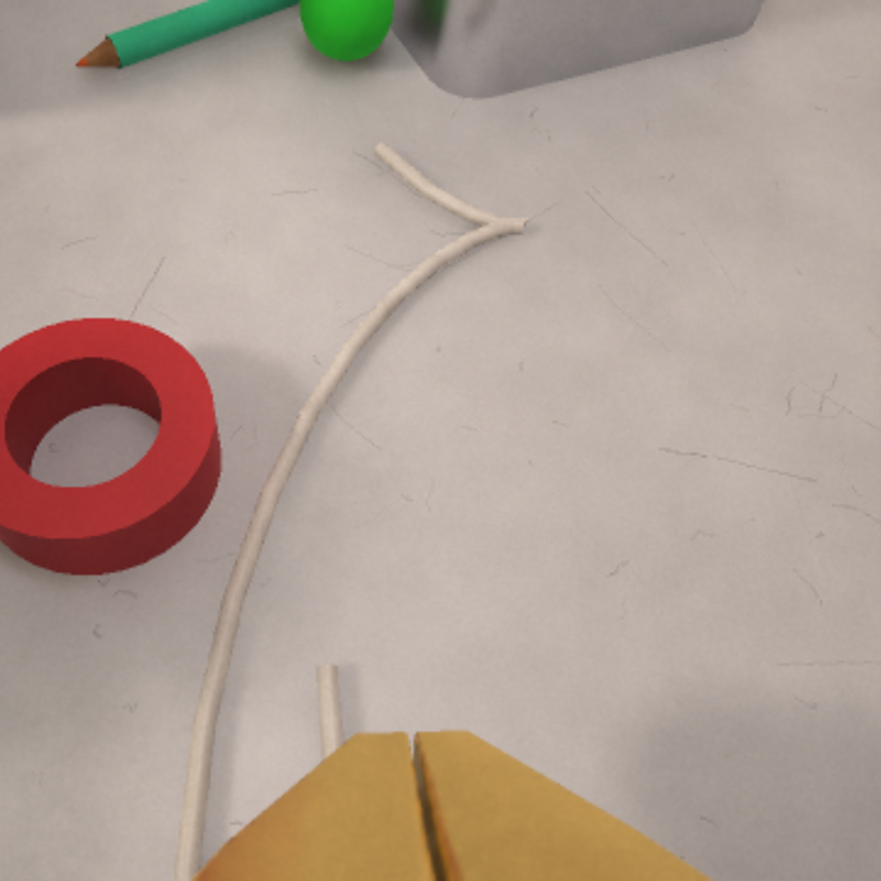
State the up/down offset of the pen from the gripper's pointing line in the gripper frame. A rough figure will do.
Moving 11 cm up aligns it.

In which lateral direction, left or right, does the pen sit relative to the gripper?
Left for the pen.

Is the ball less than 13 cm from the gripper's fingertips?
no

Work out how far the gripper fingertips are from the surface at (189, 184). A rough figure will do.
18 cm away.

